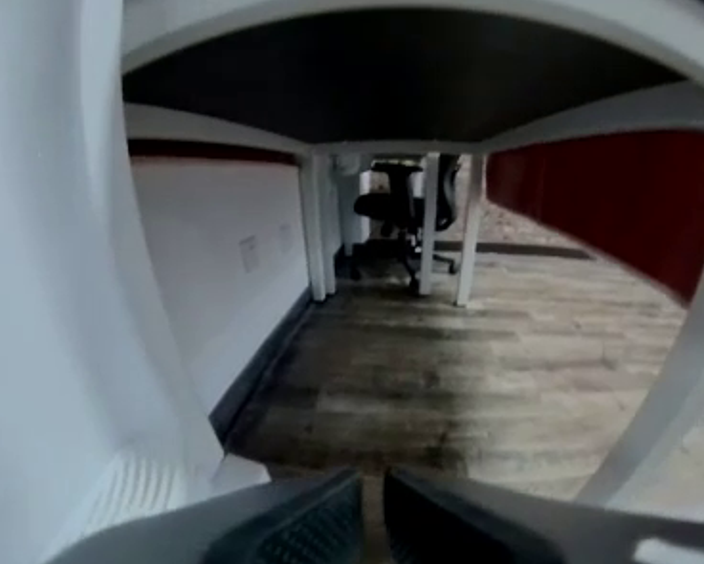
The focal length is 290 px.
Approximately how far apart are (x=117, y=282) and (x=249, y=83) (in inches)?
16.77

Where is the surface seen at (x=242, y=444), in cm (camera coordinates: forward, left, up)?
(62.6, 28.1, -39.8)

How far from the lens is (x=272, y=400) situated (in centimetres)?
77.5

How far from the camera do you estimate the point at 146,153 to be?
0.451 metres

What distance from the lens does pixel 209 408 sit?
1.985ft

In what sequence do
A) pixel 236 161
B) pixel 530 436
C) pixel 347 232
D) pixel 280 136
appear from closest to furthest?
pixel 530 436, pixel 236 161, pixel 280 136, pixel 347 232

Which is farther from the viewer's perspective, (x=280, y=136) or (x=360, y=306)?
(x=360, y=306)

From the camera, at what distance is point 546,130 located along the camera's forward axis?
0.545m

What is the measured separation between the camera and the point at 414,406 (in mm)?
735

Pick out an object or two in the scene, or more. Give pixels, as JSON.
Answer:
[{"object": "chair", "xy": [398, 197]}]

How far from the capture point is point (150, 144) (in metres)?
0.457

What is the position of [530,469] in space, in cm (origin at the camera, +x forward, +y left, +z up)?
(50.9, -41.4, -42.2)

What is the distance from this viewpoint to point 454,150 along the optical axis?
112.1 centimetres

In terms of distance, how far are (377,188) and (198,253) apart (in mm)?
1802

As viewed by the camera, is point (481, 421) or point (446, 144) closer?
point (481, 421)

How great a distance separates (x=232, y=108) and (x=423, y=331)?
0.958 metres

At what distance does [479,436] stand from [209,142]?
38.29 inches

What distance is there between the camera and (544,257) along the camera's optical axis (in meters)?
2.195
